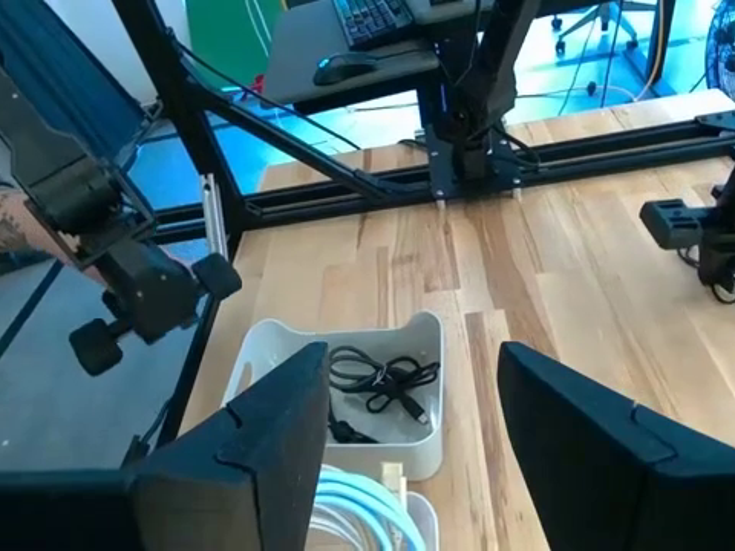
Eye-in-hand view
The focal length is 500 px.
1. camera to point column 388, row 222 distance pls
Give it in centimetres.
about 72.6 centimetres
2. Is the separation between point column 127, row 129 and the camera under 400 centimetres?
yep
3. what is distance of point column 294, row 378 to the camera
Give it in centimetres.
about 8.5 centimetres
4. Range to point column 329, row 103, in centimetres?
about 99.3 centimetres
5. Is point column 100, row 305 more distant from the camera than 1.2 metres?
yep
